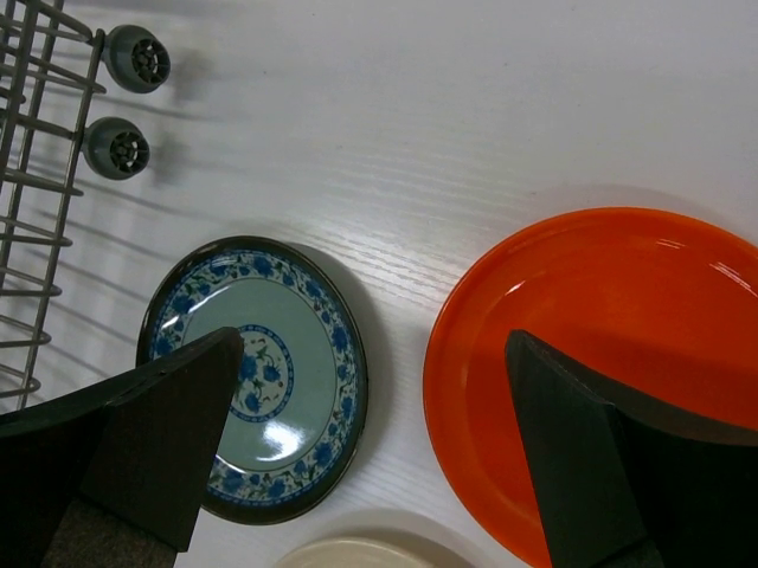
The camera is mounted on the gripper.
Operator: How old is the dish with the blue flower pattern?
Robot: I can't tell its age from a photo.
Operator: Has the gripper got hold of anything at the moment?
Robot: No, there is nothing held between its fingers.
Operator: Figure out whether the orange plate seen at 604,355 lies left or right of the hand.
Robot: Right.
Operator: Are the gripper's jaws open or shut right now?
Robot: Open
